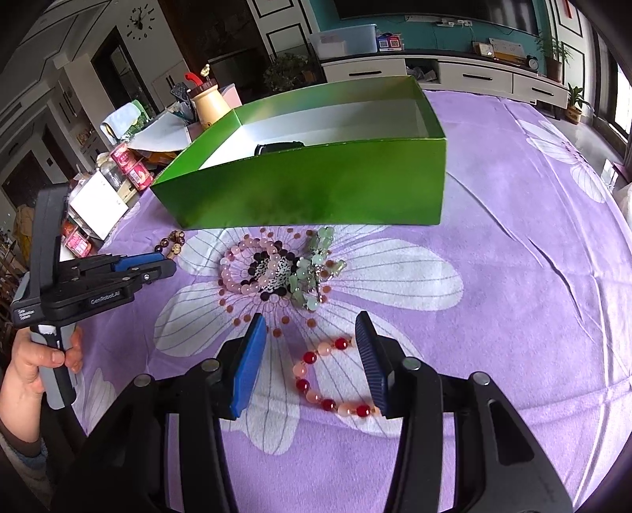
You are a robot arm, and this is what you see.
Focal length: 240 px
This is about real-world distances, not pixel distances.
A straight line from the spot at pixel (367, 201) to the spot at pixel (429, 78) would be 72.3 in long.
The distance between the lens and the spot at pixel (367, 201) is 6.7 in.
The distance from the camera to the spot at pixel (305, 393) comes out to 4.8 in.
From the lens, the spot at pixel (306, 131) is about 13.2 in away.
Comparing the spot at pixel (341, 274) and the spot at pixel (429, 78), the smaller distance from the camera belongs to the spot at pixel (341, 274).
